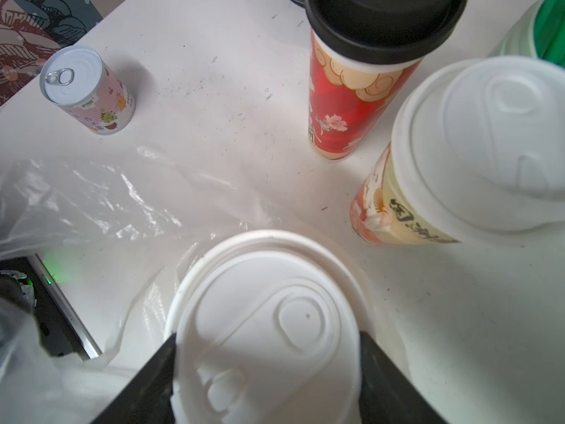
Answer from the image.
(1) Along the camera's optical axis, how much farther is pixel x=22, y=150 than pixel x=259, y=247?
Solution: 21 cm.
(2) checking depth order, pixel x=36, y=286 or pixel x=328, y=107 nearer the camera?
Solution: Pixel x=328, y=107.
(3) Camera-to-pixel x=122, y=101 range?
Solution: 29 cm.
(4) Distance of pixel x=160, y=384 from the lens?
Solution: 7 cm.
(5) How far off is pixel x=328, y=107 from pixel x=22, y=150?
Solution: 41 cm.
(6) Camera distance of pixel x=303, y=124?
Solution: 31 cm.
